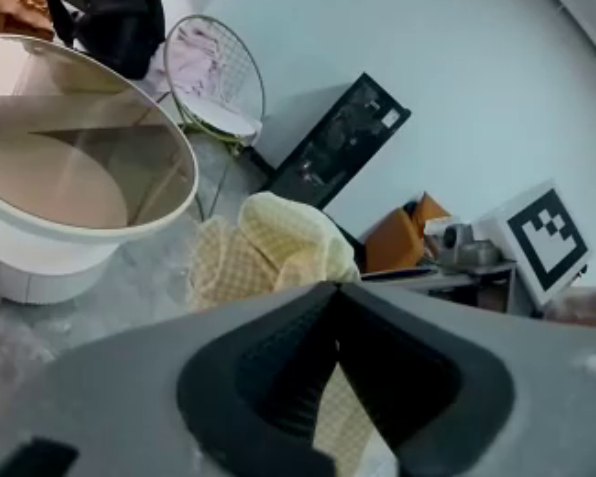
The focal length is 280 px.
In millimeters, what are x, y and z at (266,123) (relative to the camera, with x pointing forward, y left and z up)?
(1975, 253, 850)

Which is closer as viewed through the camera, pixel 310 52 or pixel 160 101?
pixel 160 101

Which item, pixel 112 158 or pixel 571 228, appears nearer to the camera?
pixel 571 228

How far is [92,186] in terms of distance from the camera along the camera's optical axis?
29.52 inches

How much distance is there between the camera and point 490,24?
1.359 metres

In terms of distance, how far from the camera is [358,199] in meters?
2.114

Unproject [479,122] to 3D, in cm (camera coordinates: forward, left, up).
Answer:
(171.3, -139.3, 81.8)

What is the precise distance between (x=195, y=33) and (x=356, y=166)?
1.172m

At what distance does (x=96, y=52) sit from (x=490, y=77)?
2396mm

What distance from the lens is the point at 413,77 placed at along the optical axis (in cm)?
165.9

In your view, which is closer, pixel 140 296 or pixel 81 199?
pixel 81 199

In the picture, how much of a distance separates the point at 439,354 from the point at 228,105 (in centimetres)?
122.6

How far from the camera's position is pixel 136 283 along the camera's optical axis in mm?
869

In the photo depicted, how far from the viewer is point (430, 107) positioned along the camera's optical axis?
1.733m

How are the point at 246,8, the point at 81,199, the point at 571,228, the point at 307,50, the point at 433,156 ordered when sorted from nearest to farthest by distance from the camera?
the point at 571,228 → the point at 81,199 → the point at 246,8 → the point at 307,50 → the point at 433,156

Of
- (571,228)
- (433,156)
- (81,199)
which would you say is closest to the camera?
(571,228)

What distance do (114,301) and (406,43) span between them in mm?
2188

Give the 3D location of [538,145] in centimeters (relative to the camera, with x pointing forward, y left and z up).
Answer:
(170.3, -197.4, 62.8)

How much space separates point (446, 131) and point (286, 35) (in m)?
1.413

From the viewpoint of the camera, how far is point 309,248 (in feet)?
0.576

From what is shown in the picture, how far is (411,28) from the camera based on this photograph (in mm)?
1495

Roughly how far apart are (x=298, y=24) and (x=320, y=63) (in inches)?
13.07

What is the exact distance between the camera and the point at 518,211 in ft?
0.492
